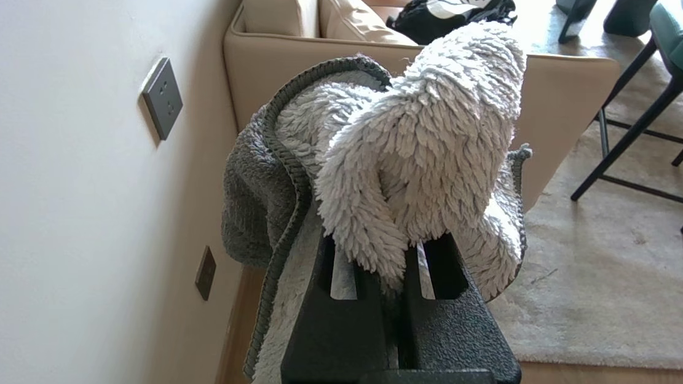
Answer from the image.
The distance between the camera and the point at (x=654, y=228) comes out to 137.2 centimeters.
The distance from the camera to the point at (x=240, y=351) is 104.7 centimeters.
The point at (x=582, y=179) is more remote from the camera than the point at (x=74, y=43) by 113.1 centimeters.
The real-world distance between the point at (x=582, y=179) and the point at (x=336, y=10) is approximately 111.6 centimeters.
